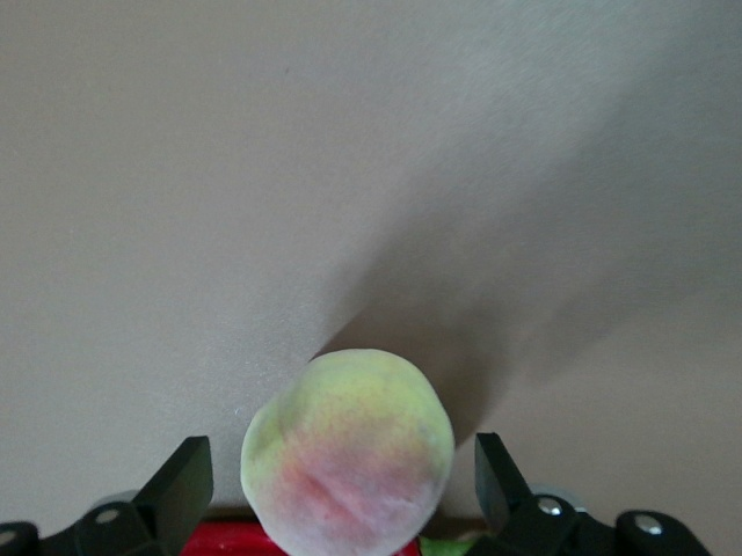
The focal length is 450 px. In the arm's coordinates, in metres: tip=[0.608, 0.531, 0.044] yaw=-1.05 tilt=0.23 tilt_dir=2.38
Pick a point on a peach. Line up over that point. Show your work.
Peach: at (346, 453)
Spot straight below the gripper: (344, 443)
Error right in the picture: about 0.004 m
Error up in the picture: about 0.003 m
Picture right, in the arm's axes = (cos(yaw), sin(yaw)) = (cos(-1.05), sin(-1.05)) = (0.498, -0.867)
Picture up, in the arm's axes = (-sin(yaw), cos(yaw)) = (0.867, 0.498)
Move = error right * picture right + error up * picture up = 0.004 * (0.498, -0.867) + 0.003 * (0.867, 0.498) = (0.005, -0.002) m
Target = tip + move = (0.608, 0.531) + (0.005, -0.002) = (0.613, 0.529) m
Length of the move = sqrt(0.005^2 + (-0.002)^2) = 0.005 m
Lined up before the move (within 0.02 m)? 0.005 < 0.02, so yes
